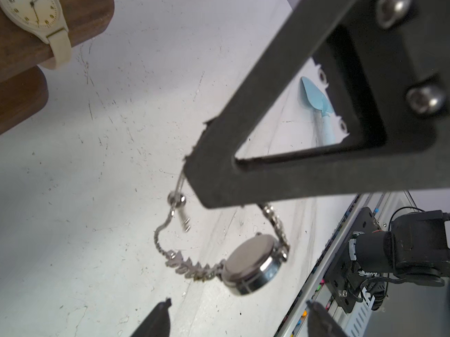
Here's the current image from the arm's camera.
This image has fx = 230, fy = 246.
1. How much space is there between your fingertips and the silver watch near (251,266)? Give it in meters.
0.024
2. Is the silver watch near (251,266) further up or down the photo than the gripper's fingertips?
up
